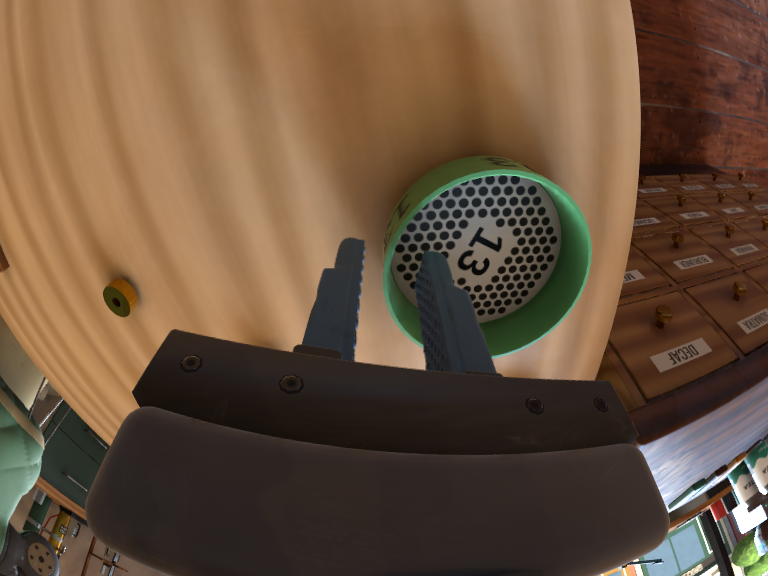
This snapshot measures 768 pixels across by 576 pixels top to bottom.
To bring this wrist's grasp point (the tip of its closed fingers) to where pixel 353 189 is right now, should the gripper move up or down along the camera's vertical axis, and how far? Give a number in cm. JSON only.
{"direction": "up", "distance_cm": 4.0}

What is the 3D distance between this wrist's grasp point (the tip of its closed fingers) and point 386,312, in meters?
0.066

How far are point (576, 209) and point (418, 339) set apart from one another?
0.347 feet

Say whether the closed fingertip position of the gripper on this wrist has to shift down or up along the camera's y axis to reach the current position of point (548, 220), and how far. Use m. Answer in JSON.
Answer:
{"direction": "up", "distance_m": 0.027}

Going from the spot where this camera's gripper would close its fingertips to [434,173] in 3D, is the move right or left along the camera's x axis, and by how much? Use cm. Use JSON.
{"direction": "right", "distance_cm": 2.1}

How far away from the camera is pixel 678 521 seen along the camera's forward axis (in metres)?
1.104

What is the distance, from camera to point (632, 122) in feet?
0.458

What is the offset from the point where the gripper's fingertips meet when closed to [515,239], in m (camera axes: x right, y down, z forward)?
(0.071, -0.016, 0.024)

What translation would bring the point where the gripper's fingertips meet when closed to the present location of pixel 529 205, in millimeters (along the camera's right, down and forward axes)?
(76, -33, 12)

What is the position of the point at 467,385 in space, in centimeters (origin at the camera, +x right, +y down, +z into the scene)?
(1.7, 2.0, 6.6)

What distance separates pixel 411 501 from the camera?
0.043 meters

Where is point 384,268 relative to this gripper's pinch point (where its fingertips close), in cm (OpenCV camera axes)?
(-0.3, 0.2, 0.0)

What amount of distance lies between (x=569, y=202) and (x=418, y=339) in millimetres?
105

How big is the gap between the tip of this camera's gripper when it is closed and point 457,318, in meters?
0.054

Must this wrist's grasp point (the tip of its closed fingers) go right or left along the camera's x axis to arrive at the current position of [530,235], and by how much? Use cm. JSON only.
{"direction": "right", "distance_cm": 8.0}

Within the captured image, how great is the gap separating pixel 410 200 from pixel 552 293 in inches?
4.17

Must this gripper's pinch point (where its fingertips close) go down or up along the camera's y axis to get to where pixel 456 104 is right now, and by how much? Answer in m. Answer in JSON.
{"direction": "up", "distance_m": 0.079}

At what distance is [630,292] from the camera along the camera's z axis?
391 mm

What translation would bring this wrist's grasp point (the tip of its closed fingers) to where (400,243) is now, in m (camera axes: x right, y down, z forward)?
(0.006, -0.013, 0.025)

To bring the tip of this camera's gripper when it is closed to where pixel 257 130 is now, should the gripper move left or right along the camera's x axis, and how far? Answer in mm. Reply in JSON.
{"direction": "left", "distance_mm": 68}
